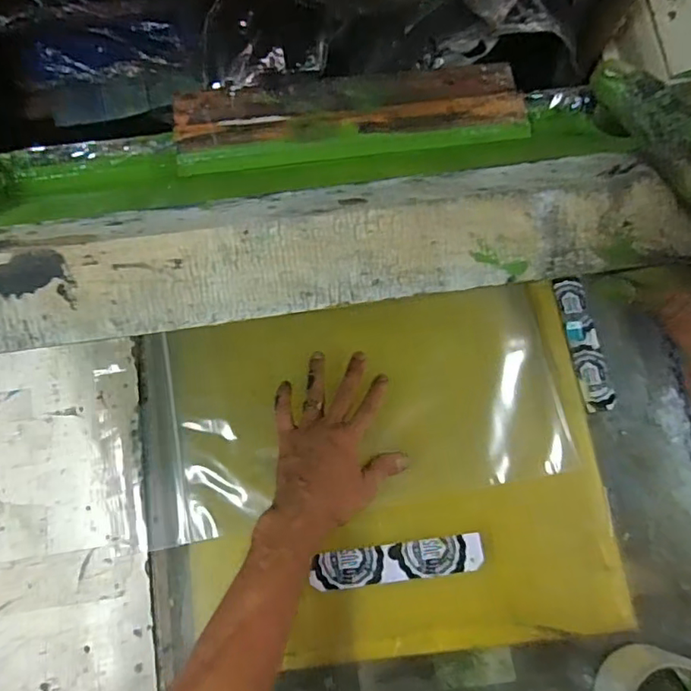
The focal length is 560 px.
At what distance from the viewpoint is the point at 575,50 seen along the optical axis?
0.768 meters

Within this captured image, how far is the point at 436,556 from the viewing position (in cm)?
52.0

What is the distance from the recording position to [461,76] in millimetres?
571

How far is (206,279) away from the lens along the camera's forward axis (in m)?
0.186

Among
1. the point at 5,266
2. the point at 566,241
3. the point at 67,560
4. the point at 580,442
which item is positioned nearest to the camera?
the point at 5,266

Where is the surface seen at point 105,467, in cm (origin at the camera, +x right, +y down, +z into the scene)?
(-23.2, 11.7, 52.3)

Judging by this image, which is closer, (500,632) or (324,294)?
(324,294)

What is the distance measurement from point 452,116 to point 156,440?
42.2cm

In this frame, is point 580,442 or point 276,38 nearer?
point 580,442

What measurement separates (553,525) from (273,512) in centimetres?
27.4

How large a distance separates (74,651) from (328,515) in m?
0.258

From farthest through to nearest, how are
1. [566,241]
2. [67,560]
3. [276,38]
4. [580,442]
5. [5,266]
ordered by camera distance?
[276,38] > [580,442] > [67,560] > [566,241] > [5,266]

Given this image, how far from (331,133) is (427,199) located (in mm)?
388

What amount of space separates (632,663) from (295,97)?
59.4 cm

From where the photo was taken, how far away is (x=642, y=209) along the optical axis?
19.7 centimetres

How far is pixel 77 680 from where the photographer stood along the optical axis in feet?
1.538

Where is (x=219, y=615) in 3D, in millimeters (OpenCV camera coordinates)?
(-92, 196, 401)

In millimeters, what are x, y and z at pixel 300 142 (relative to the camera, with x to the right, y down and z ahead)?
(-44, -193, 534)

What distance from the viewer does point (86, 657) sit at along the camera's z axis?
47.5cm

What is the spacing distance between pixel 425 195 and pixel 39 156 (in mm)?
512

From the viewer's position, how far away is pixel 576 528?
1.811 feet

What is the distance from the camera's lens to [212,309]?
0.627ft
